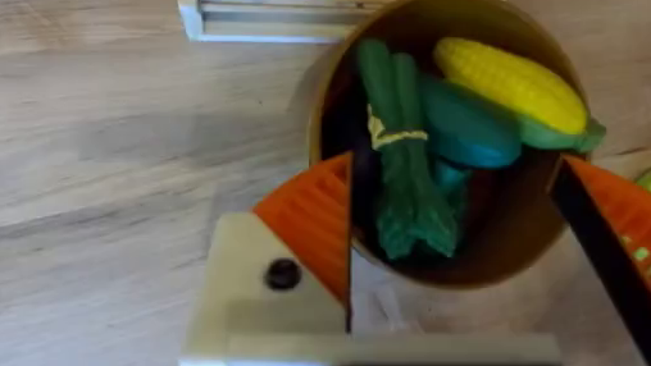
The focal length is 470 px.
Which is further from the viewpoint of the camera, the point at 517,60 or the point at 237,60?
the point at 237,60

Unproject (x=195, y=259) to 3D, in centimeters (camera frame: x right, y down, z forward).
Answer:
(-7.8, 4.6, 28.4)

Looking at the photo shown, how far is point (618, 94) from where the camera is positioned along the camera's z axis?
36.2cm

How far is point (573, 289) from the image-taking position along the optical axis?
1.085 ft

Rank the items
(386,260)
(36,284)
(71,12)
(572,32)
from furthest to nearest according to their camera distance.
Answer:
(572,32), (71,12), (36,284), (386,260)

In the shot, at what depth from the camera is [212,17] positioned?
28.7cm

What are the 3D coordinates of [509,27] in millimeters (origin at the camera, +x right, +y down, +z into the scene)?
(103, -87, 255)

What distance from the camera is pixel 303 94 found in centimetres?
31.0

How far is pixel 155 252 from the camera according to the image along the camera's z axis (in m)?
0.279

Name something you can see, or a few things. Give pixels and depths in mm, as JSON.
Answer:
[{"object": "pale wooden box", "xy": [319, 3], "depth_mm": 280}, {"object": "dark green vegetable", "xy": [403, 151], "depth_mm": 216}, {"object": "bucket", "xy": [499, 266], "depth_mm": 249}, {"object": "toy corn cob", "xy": [511, 85], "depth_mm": 237}]

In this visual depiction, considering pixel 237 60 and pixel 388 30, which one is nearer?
pixel 388 30

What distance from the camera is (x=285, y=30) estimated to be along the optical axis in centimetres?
30.1

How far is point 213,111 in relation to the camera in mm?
297

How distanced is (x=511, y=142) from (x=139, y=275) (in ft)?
0.715

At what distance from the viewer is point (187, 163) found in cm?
29.0

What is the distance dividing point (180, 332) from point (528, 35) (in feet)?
0.850

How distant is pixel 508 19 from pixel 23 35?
0.280 metres

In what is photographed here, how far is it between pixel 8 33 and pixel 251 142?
154 millimetres
